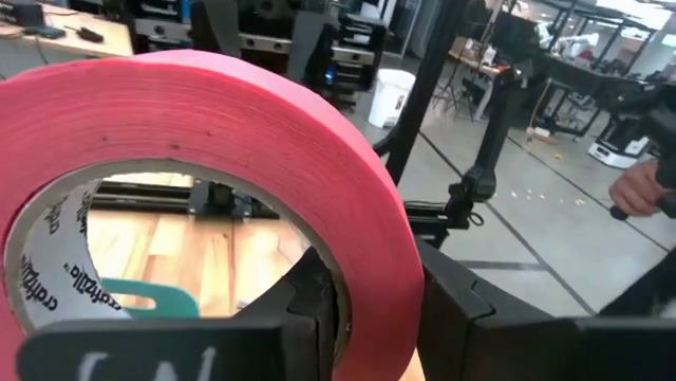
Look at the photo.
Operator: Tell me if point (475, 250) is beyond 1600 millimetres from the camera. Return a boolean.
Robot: True
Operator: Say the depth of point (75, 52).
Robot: 1576 millimetres.
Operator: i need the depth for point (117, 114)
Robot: 67 millimetres.
